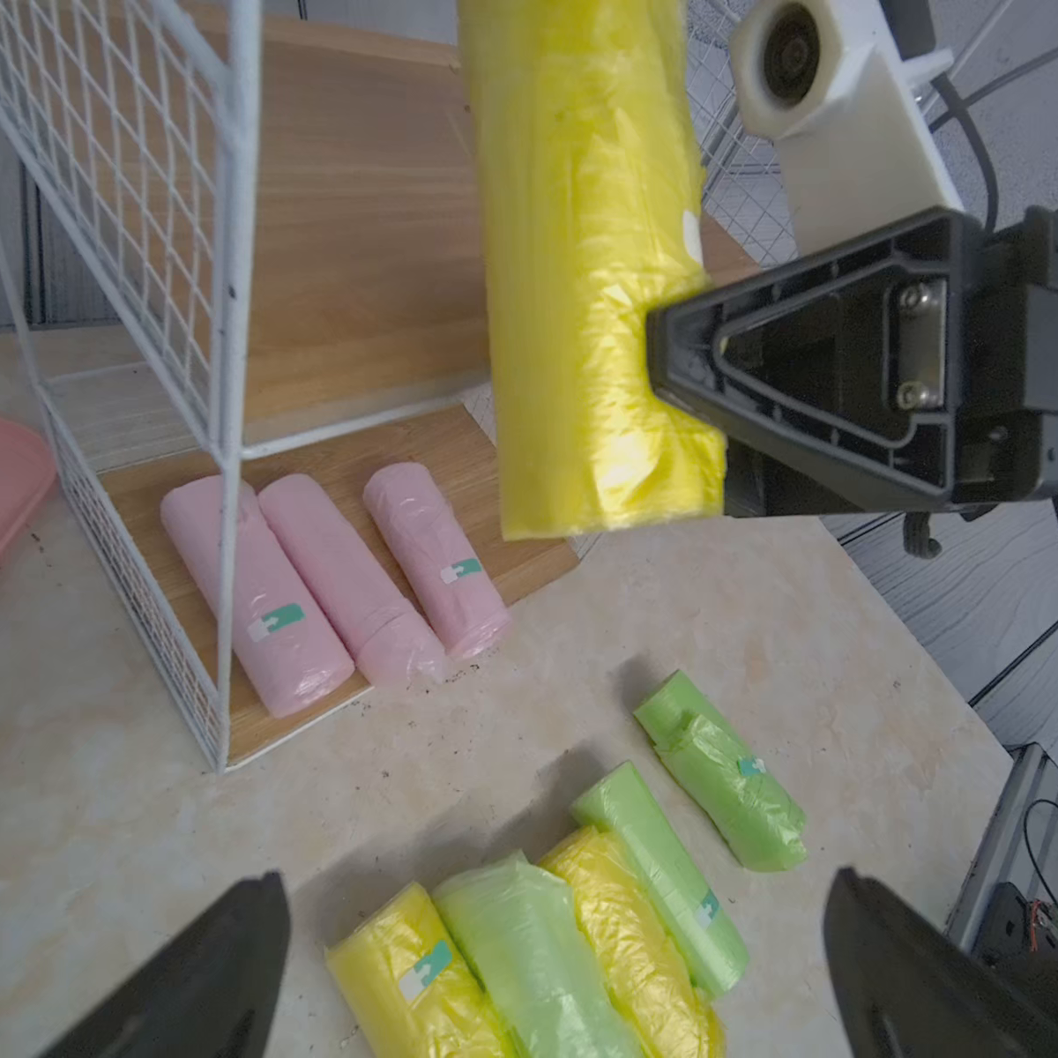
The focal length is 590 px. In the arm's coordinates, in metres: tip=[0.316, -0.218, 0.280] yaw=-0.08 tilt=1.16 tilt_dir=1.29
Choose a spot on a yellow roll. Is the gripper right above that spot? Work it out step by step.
Yellow roll: pixel (645, 972)
Going straight down, the gripper lands at: (312, 996)
Gap right in the image ≈ 0.163 m
Gap up in the image ≈ 0.010 m
Image right, in the arm's axes = (cos(yaw), sin(yaw)) = (cos(-0.08), sin(-0.08)) = (0.997, -0.080)
Image up, in the arm's axes = (-sin(yaw), cos(yaw)) = (0.080, 0.997)
Move = gap right · image right + gap up · image up = 0.163 · (0.997, -0.080) + 0.010 · (0.080, 0.997) = (0.163, -0.003) m
Target = tip + move = (0.316, -0.218) + (0.163, -0.003) = (0.479, -0.221) m
Length of the move = √(0.163² + (-0.003)²) = 0.163 m
Lined up (within 0.02 m)? 0.163 ≥ 0.02, so no
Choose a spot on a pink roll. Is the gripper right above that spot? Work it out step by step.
Pink roll: pixel (392, 644)
Going straight down, the gripper lands at: (312, 996)
Gap right in the image ≈ 0.003 m
Gap up in the image ≈ 0.148 m
Image right, in the arm's axes = (cos(yaw), sin(yaw)) = (cos(-0.08), sin(-0.08)) = (0.997, -0.080)
Image up, in the arm's axes = (-sin(yaw), cos(yaw)) = (0.080, 0.997)
Move = gap right · image right + gap up · image up = 0.003 · (0.997, -0.080) + 0.148 · (0.080, 0.997) = (0.015, 0.147) m
Target = tip + move = (0.316, -0.218) + (0.015, 0.147) = (0.331, -0.071) m
Length of the move = √(0.015² + 0.147²) = 0.148 m
Lined up (within 0.02 m)? 0.148 ≥ 0.02, so no
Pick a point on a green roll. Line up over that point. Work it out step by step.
Green roll: pixel (616, 806)
Going straight down, the gripper lands at: (312, 996)
Gap right in the image ≈ 0.155 m
Gap up in the image ≈ 0.091 m
Image right, in the arm's axes = (cos(yaw), sin(yaw)) = (cos(-0.08), sin(-0.08)) = (0.997, -0.080)
Image up, in the arm's axes = (-sin(yaw), cos(yaw)) = (0.080, 0.997)
Move = gap right · image right + gap up · image up = 0.155 · (0.997, -0.080) + 0.091 · (0.080, 0.997) = (0.162, 0.078) m
Target = tip + move = (0.316, -0.218) + (0.162, 0.078) = (0.478, -0.140) m
Length of the move = √(0.162² + 0.078²) = 0.180 m
Lined up before the move (within 0.02 m)? 0.180 ≥ 0.02, so no
